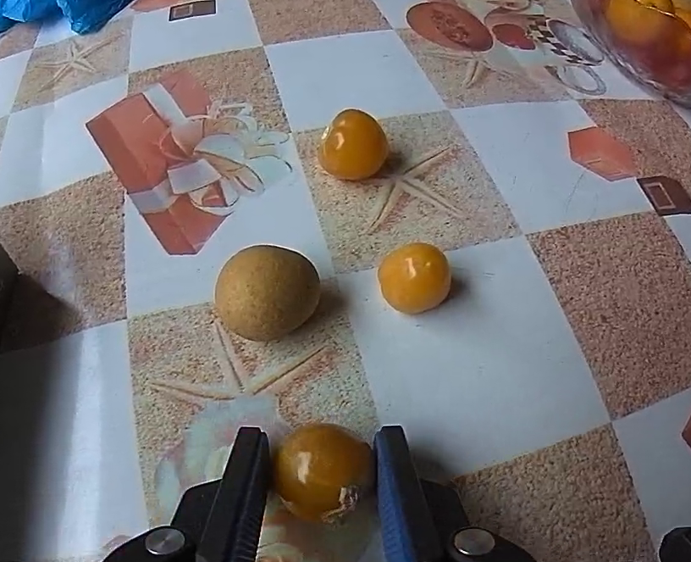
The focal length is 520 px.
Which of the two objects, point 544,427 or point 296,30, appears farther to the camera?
point 296,30

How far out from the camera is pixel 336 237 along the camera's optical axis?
0.164 m

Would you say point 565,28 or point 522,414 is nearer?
point 522,414

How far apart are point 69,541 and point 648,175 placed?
237 mm

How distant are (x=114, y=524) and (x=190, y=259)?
82mm

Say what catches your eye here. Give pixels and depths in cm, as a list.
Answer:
- brown fruit (267, 291): 12.8 cm
- tablecloth (612, 272): 15.9 cm

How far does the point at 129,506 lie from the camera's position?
0.116 m

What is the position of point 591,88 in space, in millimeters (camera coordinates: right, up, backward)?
(117, 92, -217)

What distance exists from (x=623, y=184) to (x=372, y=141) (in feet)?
0.333

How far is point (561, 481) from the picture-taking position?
0.400 feet

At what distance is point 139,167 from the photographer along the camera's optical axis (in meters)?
0.180

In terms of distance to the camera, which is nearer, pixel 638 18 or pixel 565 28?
pixel 638 18

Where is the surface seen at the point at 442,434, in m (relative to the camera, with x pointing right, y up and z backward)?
(0.025, -0.039, -0.130)

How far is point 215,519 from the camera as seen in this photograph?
3.19 inches

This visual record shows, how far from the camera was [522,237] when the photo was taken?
16.5 centimetres

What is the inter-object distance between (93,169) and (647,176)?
0.218m

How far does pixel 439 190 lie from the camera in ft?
0.575

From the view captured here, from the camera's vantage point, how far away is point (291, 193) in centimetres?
17.3
